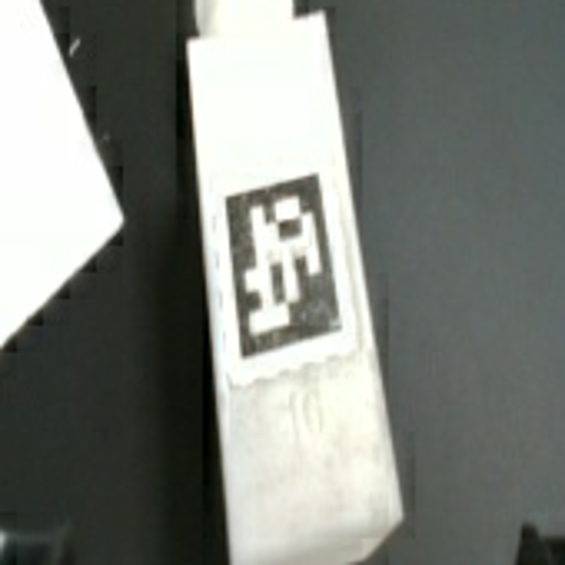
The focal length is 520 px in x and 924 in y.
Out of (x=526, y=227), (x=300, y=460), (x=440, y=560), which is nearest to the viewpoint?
(x=300, y=460)

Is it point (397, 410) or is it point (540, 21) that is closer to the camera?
point (397, 410)

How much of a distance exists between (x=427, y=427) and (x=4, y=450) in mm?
100

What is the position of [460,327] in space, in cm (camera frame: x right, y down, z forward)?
(4.6, 0.7, 13.7)

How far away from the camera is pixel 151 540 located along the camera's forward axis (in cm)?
11.8

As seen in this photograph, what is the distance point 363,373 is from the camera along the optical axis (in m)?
0.099

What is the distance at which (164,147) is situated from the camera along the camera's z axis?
14.2 centimetres

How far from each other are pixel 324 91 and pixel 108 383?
6.4cm

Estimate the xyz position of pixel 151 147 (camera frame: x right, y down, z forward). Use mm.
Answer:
(-36, -21, 142)

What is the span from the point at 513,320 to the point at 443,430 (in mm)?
26

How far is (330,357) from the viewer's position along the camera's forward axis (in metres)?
0.099

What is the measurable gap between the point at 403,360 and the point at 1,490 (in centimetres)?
9.7

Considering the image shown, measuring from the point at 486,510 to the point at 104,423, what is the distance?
9.1cm

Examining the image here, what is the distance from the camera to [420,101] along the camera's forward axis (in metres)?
0.152

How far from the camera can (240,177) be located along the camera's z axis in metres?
0.107

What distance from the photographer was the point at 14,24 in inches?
5.75

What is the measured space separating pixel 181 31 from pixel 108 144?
1.12 inches

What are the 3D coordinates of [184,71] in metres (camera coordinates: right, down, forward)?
(-0.028, -0.034, 0.148)

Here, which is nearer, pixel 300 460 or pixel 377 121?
pixel 300 460

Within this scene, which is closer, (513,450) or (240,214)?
(240,214)

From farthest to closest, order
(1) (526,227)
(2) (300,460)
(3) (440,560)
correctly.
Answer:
(1) (526,227) > (3) (440,560) > (2) (300,460)

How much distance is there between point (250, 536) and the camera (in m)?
0.091

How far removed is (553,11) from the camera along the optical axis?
0.536ft
